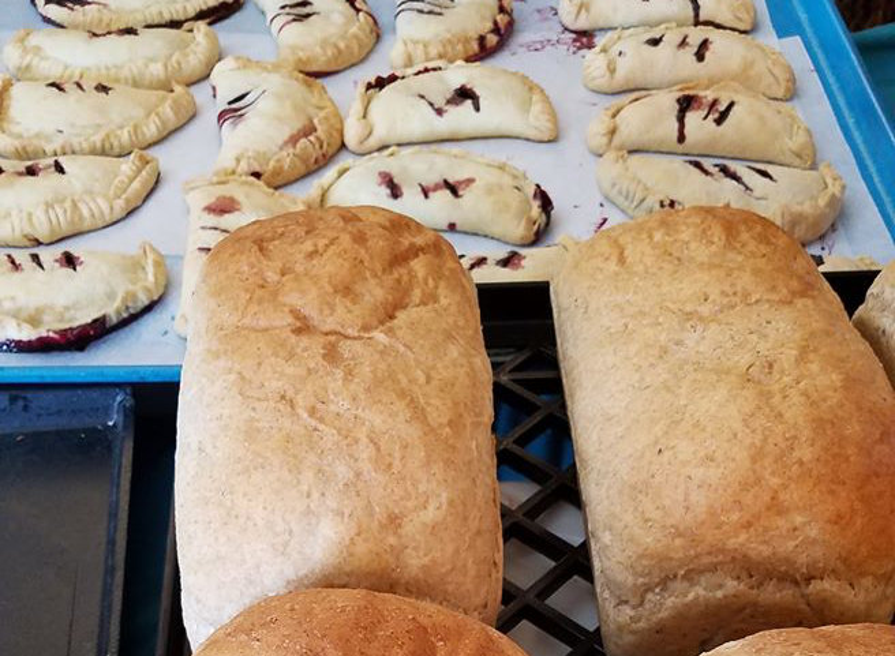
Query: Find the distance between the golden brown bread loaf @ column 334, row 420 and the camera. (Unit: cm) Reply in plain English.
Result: Roughly 64.9 centimetres.
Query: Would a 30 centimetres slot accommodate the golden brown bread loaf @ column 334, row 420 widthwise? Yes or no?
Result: Yes
